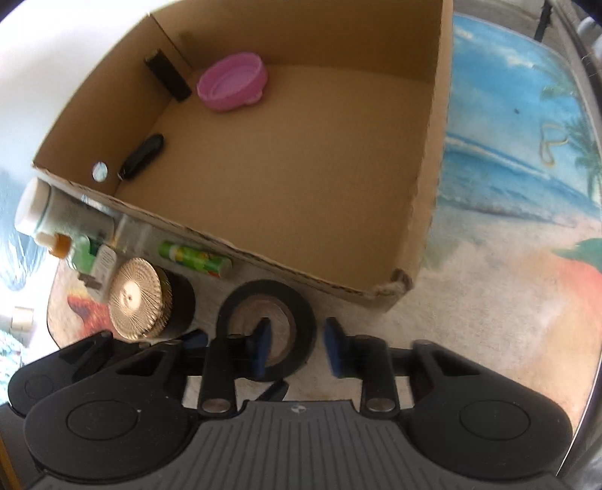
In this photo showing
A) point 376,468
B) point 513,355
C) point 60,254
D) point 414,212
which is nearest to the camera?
point 376,468

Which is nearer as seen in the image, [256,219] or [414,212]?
[414,212]

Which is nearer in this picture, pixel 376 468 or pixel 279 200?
pixel 376 468

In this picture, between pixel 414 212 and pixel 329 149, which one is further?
pixel 329 149

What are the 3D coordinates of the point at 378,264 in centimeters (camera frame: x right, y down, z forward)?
(4.9, 0.5, 16.9)

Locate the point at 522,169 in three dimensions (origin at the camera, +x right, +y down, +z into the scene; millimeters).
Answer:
(174, -68, 160)

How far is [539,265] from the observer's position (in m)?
0.142

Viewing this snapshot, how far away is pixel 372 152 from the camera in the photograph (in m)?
0.191

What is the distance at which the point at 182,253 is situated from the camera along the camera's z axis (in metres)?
0.194

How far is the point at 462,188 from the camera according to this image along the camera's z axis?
0.558 ft

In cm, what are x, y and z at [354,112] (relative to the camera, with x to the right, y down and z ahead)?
(4.4, -11.7, 20.5)

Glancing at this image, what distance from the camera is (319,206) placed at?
19.0cm

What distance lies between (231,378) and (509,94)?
0.306 m

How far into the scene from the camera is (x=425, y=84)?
0.196 m

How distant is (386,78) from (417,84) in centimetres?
2.8

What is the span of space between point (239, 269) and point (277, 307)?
0.165ft

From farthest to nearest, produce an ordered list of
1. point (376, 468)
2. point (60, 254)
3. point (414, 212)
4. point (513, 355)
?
point (60, 254)
point (513, 355)
point (414, 212)
point (376, 468)

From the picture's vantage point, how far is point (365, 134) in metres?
0.196

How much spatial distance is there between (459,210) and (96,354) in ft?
0.794

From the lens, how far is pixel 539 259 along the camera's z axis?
0.143 m

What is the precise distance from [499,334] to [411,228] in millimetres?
138

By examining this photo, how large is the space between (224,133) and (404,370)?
0.770 feet

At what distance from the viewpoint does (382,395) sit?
0.061m
